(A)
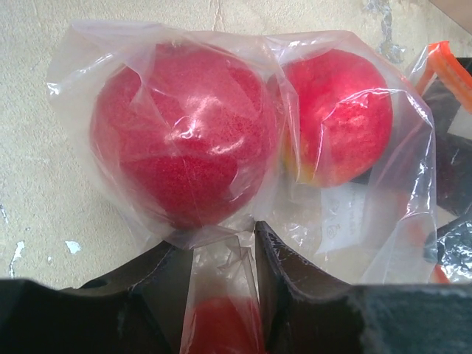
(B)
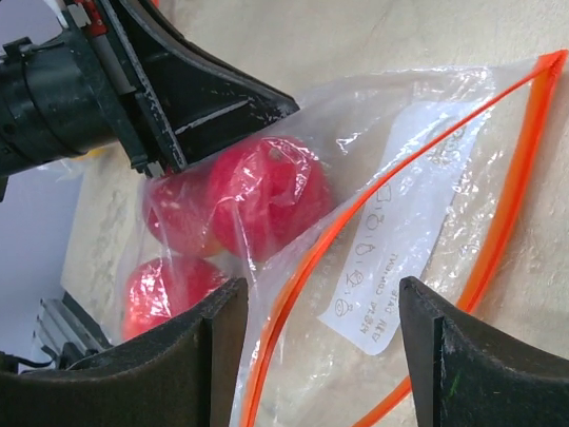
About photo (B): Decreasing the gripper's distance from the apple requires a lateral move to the left.
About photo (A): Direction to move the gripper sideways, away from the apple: left.
